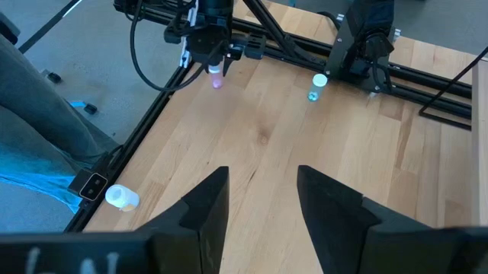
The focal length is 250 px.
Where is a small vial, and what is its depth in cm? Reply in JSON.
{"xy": [319, 81], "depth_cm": 48.4}
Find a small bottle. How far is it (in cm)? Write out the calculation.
Location: (120, 197)
Endpoints: (117, 206), (127, 188)
Size in pixels = √((127 - 117)² + (206 - 188)²) = 21 px
True size ≈ 3.3 cm
Depth = focal length · true size / size in pixels = 250 · 3.3 / 21 = 39.3 cm
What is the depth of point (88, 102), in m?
1.575
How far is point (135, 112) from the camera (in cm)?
153.0
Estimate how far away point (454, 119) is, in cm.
50.2
